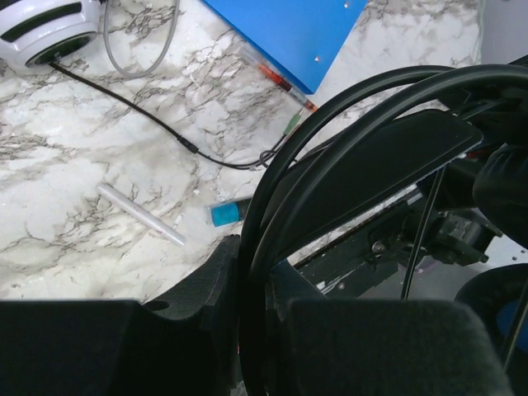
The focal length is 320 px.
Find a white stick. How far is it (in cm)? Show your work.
Location: (107, 191)
Opposite edges: (98, 185), (184, 244)
Span in the image = sqrt((184 - 98)^2 + (244 - 185)^2) = 104 px
Actual span: about 12.4 cm
Distance from the camera = focal length * actual span / span in the image = 320 * 12.4 / 104 = 38.2 cm
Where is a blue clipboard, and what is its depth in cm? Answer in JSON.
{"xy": [299, 35], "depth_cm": 42.5}
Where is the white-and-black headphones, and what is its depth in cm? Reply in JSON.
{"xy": [41, 30], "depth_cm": 24.6}
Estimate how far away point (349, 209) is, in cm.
10.2
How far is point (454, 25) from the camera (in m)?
0.583
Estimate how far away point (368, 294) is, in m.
0.610
